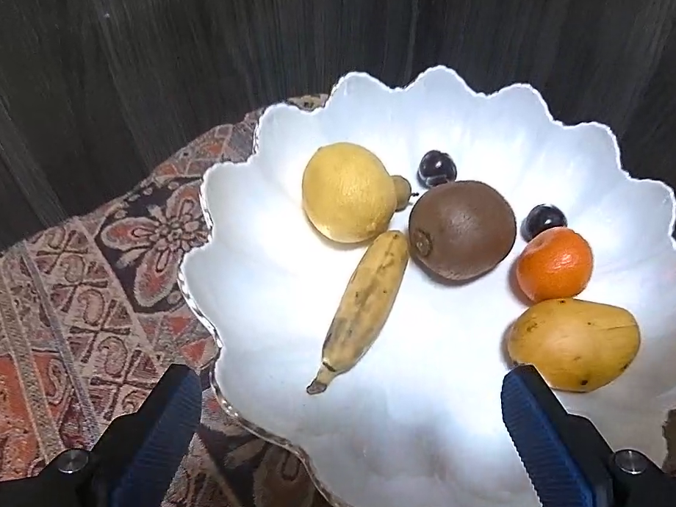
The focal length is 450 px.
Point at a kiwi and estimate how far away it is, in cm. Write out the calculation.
Location: (464, 228)
Edge pixels: (421, 268), (498, 191)
Size in pixels = √((498 - 421)² + (268 - 191)²) = 109 px
Physical size ≈ 6.2 cm
Distance = focal length × physical size / size in pixels = 450 × 6.2 / 109 = 25.6 cm
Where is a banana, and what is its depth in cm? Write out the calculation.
Location: (362, 311)
Edge pixels: (338, 305), (383, 325)
Size in pixels = √((383 - 338)² + (325 - 305)²) = 49 px
Physical size ≈ 2.5 cm
Distance = focal length × physical size / size in pixels = 450 × 2.5 / 49 = 23.0 cm
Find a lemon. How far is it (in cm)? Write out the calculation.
Location: (350, 190)
Edge pixels: (308, 161), (386, 228)
Size in pixels = √((386 - 308)² + (228 - 161)²) = 103 px
Physical size ≈ 6.0 cm
Distance = focal length × physical size / size in pixels = 450 × 6.0 / 103 = 26.2 cm
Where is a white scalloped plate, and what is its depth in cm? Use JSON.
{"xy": [429, 434], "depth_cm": 21.1}
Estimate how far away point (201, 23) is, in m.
0.33
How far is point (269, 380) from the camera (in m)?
0.20
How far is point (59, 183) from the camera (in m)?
0.33
